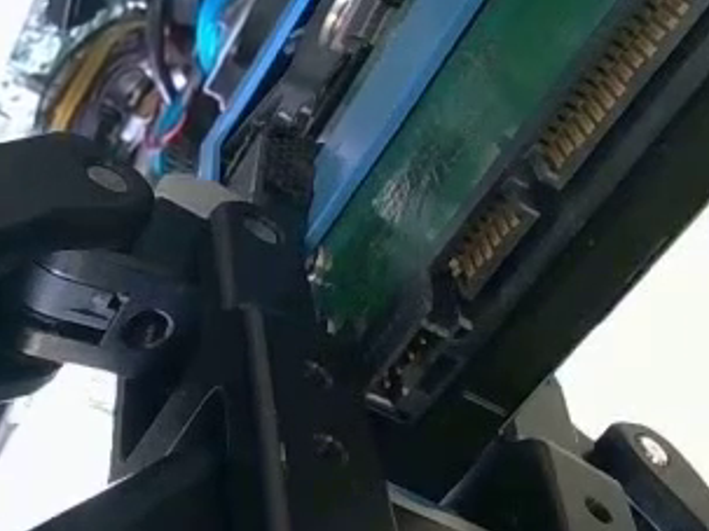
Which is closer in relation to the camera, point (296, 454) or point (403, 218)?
point (296, 454)

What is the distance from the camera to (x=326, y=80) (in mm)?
162

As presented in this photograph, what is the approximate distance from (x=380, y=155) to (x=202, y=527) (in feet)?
0.227

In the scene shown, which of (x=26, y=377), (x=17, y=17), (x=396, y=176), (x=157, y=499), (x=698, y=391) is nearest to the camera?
(x=157, y=499)

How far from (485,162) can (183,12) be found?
18.9 cm

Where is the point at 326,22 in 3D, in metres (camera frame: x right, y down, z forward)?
(-0.005, -0.045, 0.172)

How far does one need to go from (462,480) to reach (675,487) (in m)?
0.025

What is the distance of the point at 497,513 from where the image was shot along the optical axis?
0.343ft

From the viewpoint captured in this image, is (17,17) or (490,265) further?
(17,17)

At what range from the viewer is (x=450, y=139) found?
0.386 feet

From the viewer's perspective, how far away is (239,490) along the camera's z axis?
7.8cm

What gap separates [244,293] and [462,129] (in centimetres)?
3.7

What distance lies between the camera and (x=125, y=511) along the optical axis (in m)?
0.073

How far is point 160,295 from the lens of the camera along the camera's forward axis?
0.103 m

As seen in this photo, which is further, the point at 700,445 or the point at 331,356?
the point at 700,445

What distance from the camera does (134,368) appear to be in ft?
0.347

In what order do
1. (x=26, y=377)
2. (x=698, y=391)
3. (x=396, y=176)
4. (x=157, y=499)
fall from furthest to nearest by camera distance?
(x=698, y=391)
(x=396, y=176)
(x=26, y=377)
(x=157, y=499)

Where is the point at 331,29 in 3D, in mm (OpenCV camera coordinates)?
(-4, -43, 168)

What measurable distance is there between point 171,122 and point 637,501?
0.218 meters

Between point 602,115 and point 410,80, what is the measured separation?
3.8 cm

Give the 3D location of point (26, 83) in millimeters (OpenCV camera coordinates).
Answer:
(-135, -75, 373)

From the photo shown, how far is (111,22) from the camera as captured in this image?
307 mm

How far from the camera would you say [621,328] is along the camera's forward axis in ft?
1.579
